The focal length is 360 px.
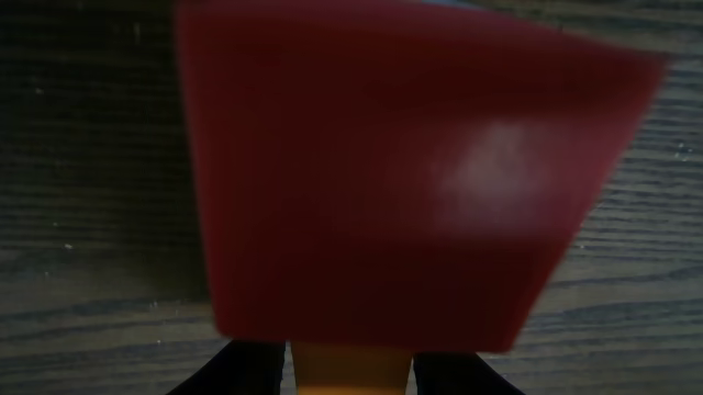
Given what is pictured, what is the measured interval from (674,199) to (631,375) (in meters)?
0.077

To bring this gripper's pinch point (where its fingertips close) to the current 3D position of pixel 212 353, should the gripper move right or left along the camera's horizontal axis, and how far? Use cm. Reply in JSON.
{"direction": "left", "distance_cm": 4.3}

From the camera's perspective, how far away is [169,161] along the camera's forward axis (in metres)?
0.079

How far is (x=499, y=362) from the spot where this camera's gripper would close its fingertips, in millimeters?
61

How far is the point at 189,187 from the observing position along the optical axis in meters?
0.083

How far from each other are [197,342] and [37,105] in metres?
0.078

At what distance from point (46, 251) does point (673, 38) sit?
14.9 centimetres

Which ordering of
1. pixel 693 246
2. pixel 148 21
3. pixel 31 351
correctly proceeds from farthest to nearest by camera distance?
1. pixel 31 351
2. pixel 693 246
3. pixel 148 21

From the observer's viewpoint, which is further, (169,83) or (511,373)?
(511,373)

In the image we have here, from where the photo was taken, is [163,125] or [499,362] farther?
[499,362]

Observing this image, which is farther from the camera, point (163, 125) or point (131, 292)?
point (131, 292)

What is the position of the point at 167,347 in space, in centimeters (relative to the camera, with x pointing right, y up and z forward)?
(-5.7, -4.8, 11.4)

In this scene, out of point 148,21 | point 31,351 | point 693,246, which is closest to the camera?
point 148,21

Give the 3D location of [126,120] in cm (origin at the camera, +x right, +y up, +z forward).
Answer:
(-4.5, 1.6, 7.4)

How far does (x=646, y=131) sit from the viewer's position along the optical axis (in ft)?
0.251

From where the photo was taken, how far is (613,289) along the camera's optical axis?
0.102m

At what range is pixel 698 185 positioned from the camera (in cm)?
8.4

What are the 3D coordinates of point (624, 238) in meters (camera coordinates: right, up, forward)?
(0.073, -0.011, 0.092)

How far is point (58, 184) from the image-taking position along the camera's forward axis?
82mm

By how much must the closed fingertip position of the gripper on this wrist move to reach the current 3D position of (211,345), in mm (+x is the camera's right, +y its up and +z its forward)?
(-43, -11, 17)

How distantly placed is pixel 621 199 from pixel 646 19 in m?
0.041

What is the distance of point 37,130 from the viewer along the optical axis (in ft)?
0.246

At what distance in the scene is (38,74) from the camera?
6.9cm

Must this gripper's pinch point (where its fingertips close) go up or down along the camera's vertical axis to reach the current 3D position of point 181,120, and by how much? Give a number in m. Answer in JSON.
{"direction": "up", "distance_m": 0.052}

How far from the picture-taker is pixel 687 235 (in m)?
0.092
